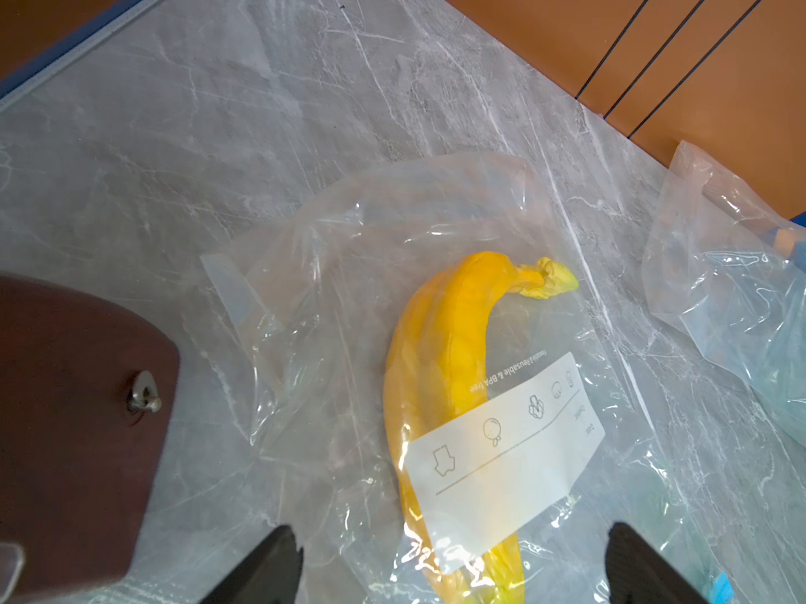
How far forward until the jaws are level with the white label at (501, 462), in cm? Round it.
It's 6cm.
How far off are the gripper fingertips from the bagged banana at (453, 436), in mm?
My estimate: 68mm.
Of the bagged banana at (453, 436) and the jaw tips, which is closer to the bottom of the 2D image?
The jaw tips are nearer the bottom of the 2D image than the bagged banana at (453, 436).
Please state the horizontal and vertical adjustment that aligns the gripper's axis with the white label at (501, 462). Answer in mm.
It's 21mm right and 38mm down.
